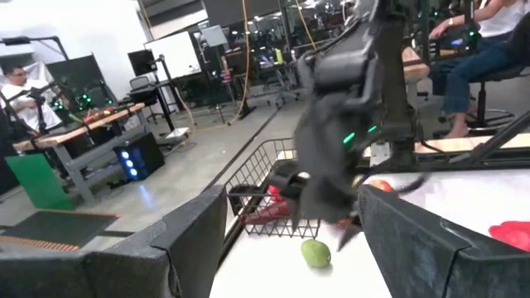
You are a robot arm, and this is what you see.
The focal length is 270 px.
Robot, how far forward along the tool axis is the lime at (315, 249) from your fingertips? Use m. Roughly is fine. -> Close to 0.29 m.
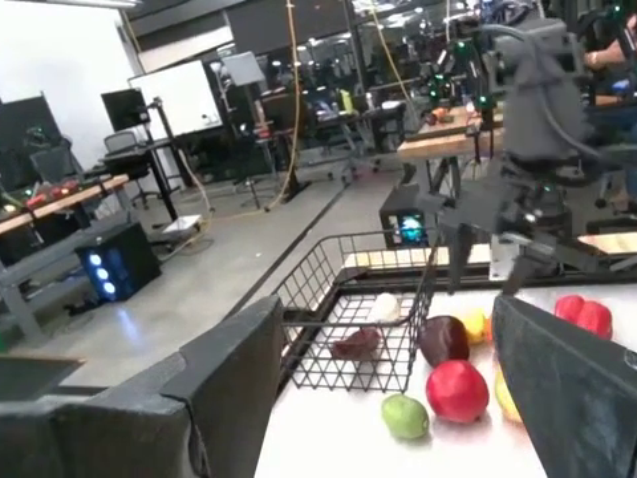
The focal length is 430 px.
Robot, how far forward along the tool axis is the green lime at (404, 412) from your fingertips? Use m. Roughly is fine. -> Close to 0.28 m.
